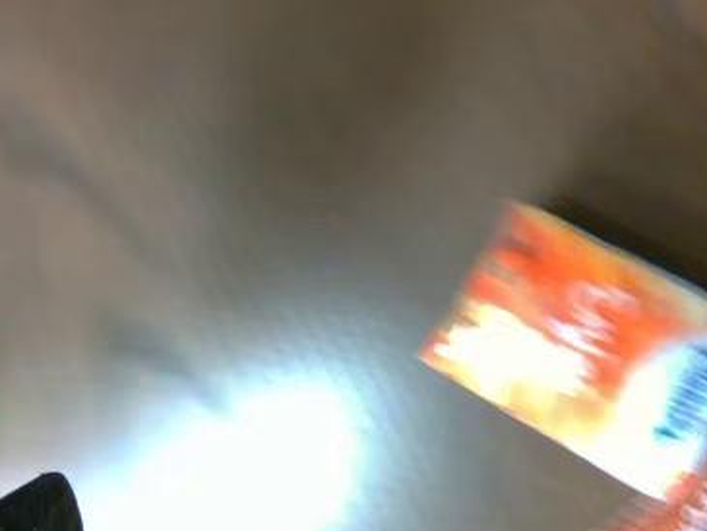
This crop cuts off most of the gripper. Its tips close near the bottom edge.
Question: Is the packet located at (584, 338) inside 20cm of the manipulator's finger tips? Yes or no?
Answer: Yes

